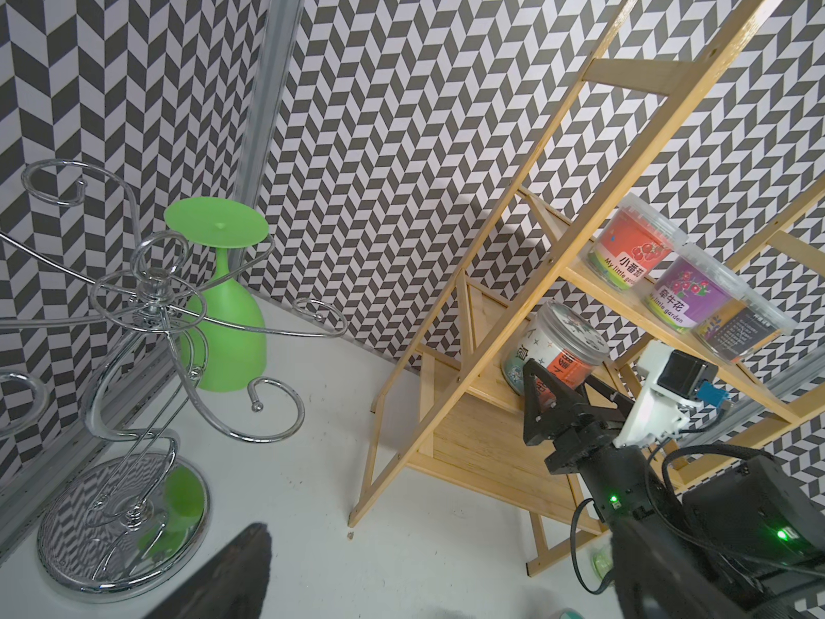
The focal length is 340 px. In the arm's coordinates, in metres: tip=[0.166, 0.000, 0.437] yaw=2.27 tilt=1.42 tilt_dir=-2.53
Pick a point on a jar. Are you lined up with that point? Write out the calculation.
Jar: pixel (556, 348)
Where the gripper would land if lowered vertically: below the picture
Gap right in the picture: about 0.177 m
Gap up in the picture: about 0.228 m
Picture right, in the arm's axes = (cos(yaw), sin(yaw)) = (cos(2.27), sin(2.27)) = (-0.644, 0.765)
Picture up, in the arm's axes = (-sin(yaw), cos(yaw)) = (-0.765, -0.644)
Move = gap right * picture right + gap up * picture up = 0.177 * (-0.644, 0.765) + 0.228 * (-0.765, -0.644) = (-0.288, -0.011) m
Target = tip + move = (0.166, 0.000) + (-0.288, -0.011) = (-0.122, -0.011) m
Length of the move = sqrt((-0.288)^2 + (-0.011)^2) = 0.288 m
Lined up (within 0.02 m)? 0.288 >= 0.02, so no
